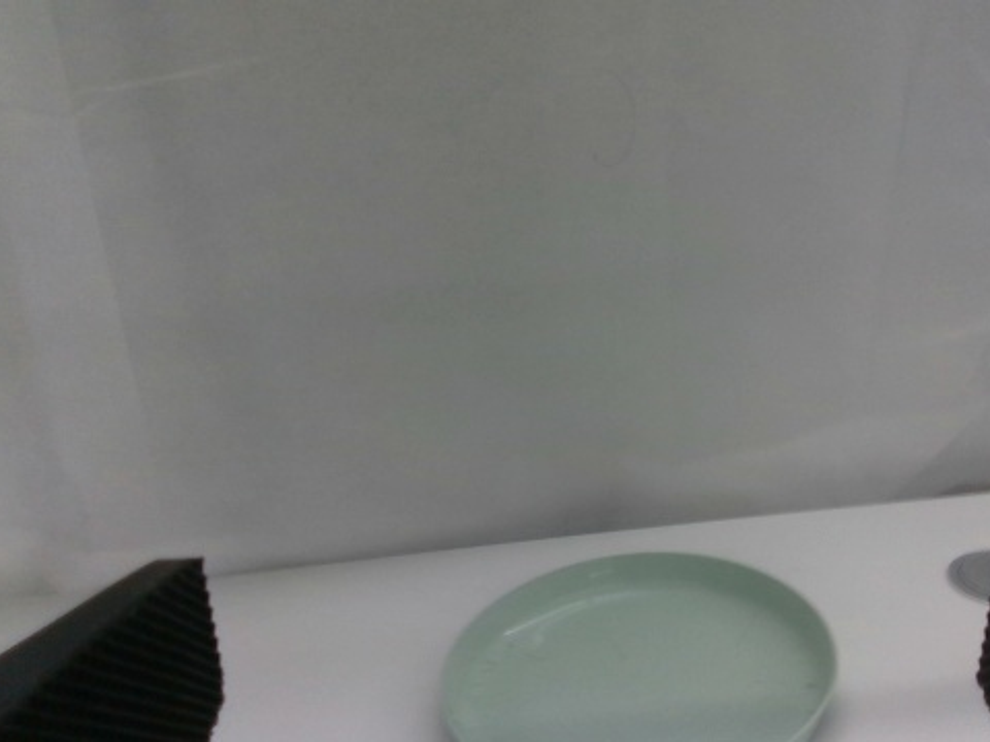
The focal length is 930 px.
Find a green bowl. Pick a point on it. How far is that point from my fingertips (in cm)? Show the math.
Where the fingertips would meet: pixel (613, 627), depth ≈ 11.9 cm
Green bowl: pixel (644, 658), depth ≈ 46.5 cm
Forward = object depth − fingertip depth = 46.5 − 11.9 = 34.6 cm
Right of the fingertips ≈ 3.7 cm
Down from the fingertips ≈ 10.9 cm
Distance = √(forward² + right² + down²) = √(34.6² + 3.7² + 10.9²) = 36.5 cm
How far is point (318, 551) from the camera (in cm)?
62.4
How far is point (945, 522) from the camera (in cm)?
57.7
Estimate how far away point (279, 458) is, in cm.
60.2
